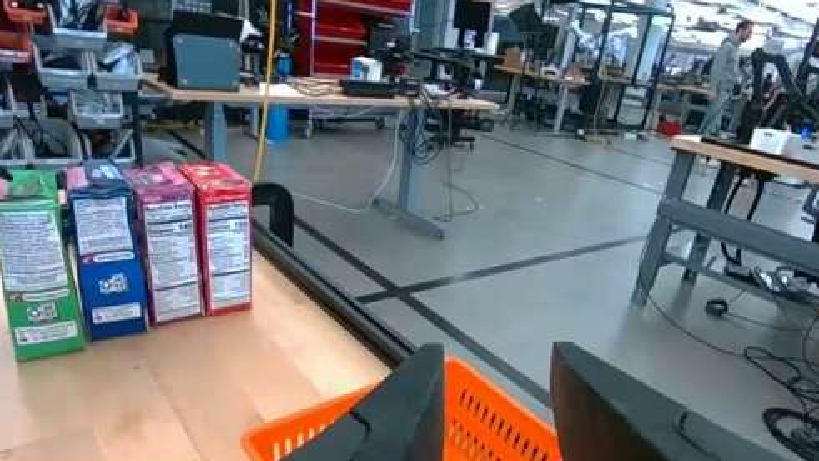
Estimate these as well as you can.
Which side of the green carton at (24, 207) would you tap to send it toward the middle of the picture, right or left?
1: right 2: left
2

Rotate the picture 90 degrees clockwise: which edge, top or bottom, is the green carton at (24, 207) now closer to?
1: top 2: bottom
1

